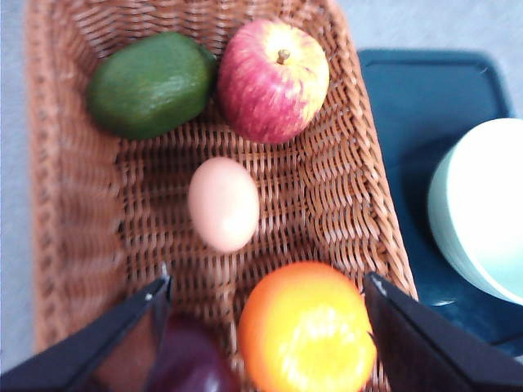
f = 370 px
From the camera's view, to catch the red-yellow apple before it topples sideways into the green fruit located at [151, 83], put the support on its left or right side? left
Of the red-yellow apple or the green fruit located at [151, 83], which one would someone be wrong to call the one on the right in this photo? the green fruit
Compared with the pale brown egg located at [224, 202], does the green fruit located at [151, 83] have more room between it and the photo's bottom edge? yes
